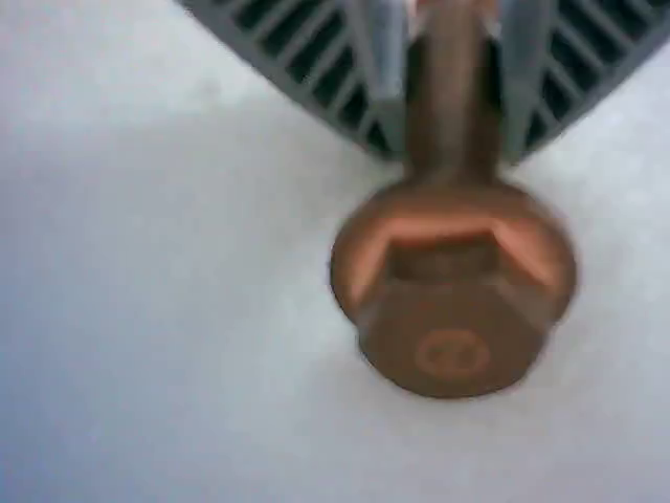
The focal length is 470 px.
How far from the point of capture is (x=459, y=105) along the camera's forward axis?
0.072 m

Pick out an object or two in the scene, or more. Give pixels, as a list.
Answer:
- bolt (453, 288)

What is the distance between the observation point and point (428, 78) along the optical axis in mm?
74

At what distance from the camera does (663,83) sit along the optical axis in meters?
0.073

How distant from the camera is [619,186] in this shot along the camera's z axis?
8.5cm
